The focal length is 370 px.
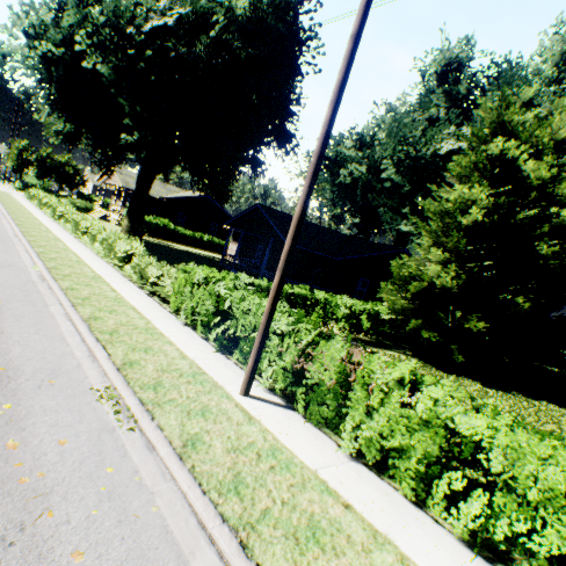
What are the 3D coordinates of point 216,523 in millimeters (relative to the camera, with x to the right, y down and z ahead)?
(-740, 2655, 3913)

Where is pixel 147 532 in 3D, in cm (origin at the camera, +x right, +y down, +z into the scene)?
(-141, 260, 362)

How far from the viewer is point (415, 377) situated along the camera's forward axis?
6616mm

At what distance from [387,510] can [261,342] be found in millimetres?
3462

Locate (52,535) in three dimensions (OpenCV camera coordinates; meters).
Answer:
(-2.18, 2.39, 3.22)

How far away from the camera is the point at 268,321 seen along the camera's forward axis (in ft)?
23.8

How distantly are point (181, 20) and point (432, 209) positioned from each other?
52.7 feet

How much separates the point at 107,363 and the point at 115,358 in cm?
32

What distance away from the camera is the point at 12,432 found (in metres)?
4.33

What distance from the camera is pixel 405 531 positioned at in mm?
4917

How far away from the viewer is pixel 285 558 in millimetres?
3790

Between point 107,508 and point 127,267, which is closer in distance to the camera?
point 107,508

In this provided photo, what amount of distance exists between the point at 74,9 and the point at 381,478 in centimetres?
2368

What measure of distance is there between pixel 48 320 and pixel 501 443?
9.00m

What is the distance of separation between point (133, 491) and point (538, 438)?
5.38 m

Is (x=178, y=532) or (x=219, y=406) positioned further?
(x=219, y=406)

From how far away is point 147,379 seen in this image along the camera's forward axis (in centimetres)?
671

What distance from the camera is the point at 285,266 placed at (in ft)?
23.5

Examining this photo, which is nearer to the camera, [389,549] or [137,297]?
[389,549]

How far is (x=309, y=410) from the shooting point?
7.05 metres

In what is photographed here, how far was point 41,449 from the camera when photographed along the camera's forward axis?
13.8ft

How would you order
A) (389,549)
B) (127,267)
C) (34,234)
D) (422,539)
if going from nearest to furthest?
(389,549)
(422,539)
(127,267)
(34,234)

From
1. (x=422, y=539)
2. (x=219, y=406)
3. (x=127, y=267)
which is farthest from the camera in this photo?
(x=127, y=267)
